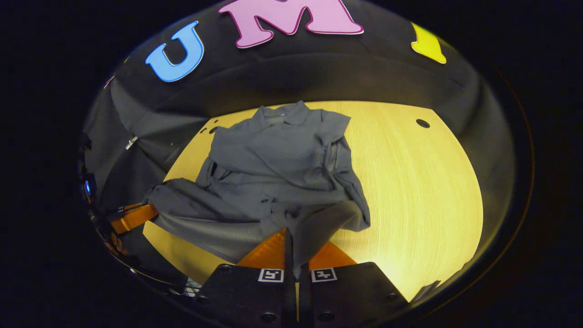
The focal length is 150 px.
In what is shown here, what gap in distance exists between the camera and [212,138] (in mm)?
553

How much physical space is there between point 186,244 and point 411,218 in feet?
1.602

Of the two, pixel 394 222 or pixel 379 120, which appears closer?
pixel 394 222

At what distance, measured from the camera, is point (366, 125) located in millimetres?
382

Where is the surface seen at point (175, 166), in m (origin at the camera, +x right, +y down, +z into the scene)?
(-0.514, -0.008, 0.491)

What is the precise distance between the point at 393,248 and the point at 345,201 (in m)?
0.141

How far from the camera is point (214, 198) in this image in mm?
288

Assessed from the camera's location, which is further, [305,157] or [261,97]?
[261,97]

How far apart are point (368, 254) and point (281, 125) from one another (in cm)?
46.7

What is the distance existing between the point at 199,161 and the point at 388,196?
579 millimetres

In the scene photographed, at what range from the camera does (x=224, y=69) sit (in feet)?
1.156

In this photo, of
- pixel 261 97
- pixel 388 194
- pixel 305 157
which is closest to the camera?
pixel 388 194

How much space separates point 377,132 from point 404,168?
14.9cm

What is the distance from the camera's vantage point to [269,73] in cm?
38.2

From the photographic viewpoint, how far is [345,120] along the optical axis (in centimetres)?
39.0

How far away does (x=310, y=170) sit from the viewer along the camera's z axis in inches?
11.52

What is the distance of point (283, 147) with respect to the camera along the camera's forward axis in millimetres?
380

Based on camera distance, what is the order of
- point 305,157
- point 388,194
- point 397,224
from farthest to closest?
point 305,157 > point 388,194 > point 397,224

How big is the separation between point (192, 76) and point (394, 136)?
737 mm

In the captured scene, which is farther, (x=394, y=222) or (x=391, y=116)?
(x=391, y=116)

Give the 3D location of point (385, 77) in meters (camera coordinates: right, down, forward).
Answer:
(0.303, -0.333, 0.315)

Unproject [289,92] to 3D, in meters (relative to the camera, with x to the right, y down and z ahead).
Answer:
(-0.011, -0.315, 0.472)

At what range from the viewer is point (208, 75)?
366mm
